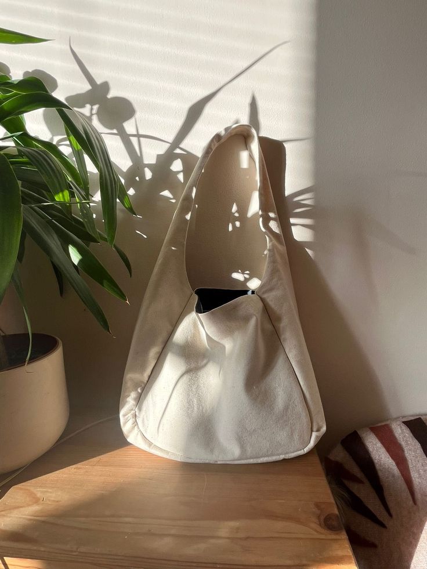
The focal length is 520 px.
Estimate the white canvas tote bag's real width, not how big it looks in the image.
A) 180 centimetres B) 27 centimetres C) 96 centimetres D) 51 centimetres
B
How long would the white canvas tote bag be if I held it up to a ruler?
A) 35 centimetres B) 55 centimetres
B
